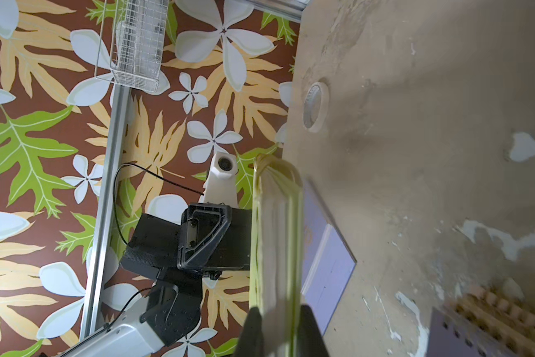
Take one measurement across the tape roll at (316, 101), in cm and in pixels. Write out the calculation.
Real size ≈ 9.2 cm
Edge pixels: (312, 132), (318, 82)
Apparent size = √((318 - 312)² + (132 - 82)²) = 50 px
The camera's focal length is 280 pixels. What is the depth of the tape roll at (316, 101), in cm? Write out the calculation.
Depth = focal length · real size / apparent size = 280 · 9.2 / 50 = 51.5 cm
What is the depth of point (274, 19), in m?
0.778
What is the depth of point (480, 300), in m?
0.198
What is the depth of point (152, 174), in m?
0.701
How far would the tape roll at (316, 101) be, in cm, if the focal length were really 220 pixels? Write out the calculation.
Depth = focal length · real size / apparent size = 220 · 9.2 / 50 = 40.5 cm
